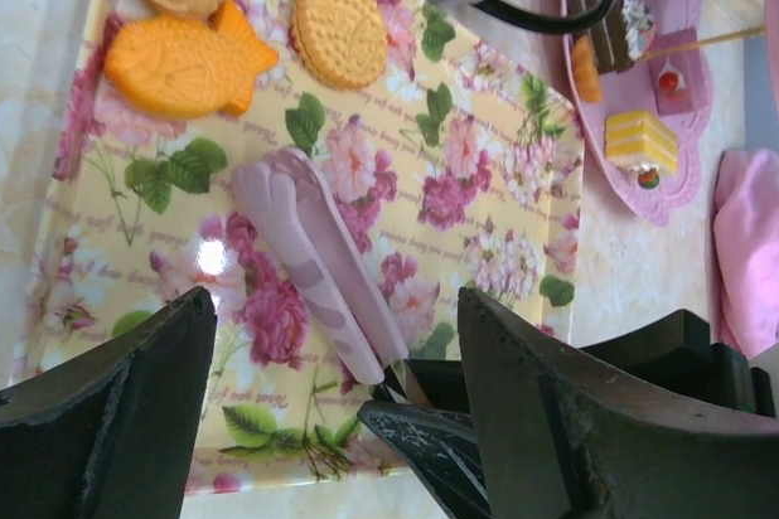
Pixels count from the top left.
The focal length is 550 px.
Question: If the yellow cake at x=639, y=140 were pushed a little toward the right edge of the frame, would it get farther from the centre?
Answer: yes

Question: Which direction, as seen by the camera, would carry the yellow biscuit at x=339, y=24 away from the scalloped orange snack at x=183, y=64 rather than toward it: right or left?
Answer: right

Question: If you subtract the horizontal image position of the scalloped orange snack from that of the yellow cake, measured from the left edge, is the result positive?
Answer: yes

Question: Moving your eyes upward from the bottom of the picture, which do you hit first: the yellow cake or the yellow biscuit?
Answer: the yellow cake

